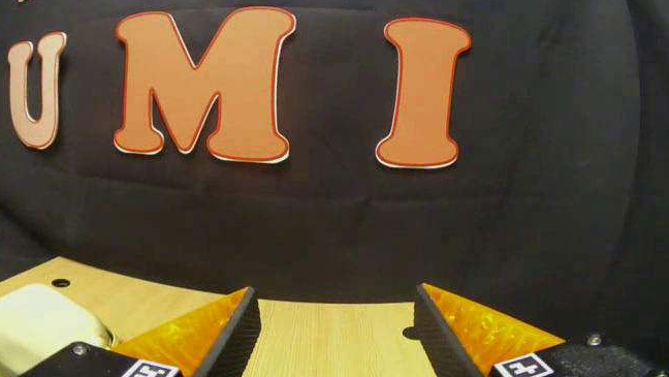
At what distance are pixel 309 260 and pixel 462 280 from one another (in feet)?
1.197

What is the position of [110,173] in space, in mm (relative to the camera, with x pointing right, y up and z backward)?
(-479, 22, -597)

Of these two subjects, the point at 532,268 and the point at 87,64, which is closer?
the point at 87,64

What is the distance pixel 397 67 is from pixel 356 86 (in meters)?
0.083

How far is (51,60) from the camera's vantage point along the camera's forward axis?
479mm

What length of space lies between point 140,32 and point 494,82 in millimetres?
690

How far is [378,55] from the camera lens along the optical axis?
0.528 m

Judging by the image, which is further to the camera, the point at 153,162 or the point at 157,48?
the point at 153,162

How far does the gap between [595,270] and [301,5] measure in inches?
33.63

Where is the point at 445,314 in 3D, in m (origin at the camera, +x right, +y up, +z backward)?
(0.046, -0.061, -0.126)

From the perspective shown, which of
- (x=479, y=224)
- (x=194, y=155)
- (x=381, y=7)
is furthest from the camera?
(x=479, y=224)

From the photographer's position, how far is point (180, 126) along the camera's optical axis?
22.05 inches

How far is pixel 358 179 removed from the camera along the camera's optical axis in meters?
0.615

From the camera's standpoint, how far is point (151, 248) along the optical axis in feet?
2.216

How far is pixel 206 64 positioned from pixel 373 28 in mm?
304

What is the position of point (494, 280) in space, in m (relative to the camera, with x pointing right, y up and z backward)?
(0.389, -0.267, -0.723)

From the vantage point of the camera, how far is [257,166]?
59.9cm

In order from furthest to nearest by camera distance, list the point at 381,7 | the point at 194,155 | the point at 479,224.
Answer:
1. the point at 479,224
2. the point at 194,155
3. the point at 381,7

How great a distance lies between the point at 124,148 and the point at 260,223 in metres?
0.333

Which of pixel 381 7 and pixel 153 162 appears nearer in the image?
pixel 381 7

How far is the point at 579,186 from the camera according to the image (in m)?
0.555

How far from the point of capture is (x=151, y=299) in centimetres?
66.9

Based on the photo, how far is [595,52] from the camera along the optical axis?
1.546 ft
